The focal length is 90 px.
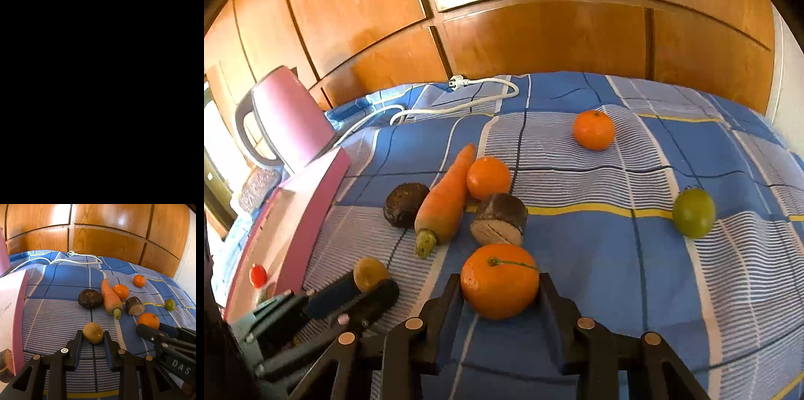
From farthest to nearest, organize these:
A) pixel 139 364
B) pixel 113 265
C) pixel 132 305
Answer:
pixel 113 265
pixel 132 305
pixel 139 364

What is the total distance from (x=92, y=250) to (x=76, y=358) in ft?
1.466

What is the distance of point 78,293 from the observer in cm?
18.7

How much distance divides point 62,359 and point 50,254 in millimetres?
428

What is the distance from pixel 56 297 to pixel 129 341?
0.152 meters

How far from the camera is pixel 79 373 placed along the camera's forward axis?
0.079 m

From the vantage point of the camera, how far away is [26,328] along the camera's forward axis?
10.4 centimetres

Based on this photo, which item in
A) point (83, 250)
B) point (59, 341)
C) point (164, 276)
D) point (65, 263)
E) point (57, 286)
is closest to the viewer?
point (59, 341)

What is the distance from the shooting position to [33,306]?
13.9cm

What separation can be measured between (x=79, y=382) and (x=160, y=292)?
1.116 ft

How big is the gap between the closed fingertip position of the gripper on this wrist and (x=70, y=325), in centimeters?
3.5

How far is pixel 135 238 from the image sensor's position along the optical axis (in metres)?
0.368

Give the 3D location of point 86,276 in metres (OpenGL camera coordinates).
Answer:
(-0.028, 0.066, -0.234)

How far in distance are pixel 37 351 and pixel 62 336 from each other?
4.1cm

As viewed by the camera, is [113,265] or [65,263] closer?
[65,263]

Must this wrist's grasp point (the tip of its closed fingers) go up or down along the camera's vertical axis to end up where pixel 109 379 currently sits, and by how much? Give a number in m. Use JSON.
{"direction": "down", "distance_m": 0.043}

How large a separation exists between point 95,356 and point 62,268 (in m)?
0.232

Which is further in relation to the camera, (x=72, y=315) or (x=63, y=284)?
(x=63, y=284)

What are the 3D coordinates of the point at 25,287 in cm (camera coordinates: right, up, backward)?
(-16.5, 3.8, -16.4)

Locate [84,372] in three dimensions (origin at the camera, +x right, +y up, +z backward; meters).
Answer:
(-0.014, -0.078, -0.081)

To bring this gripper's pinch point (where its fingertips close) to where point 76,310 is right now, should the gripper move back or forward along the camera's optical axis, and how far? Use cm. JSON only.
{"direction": "forward", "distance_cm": 2.5}

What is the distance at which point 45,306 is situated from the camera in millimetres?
146

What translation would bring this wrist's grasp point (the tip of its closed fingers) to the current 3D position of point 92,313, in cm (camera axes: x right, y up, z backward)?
(-0.1, 2.5, -2.6)

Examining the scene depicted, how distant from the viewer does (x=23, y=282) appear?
0.478 feet

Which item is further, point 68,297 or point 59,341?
point 68,297

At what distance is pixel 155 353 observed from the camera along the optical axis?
10.8cm

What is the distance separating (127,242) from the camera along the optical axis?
384 millimetres
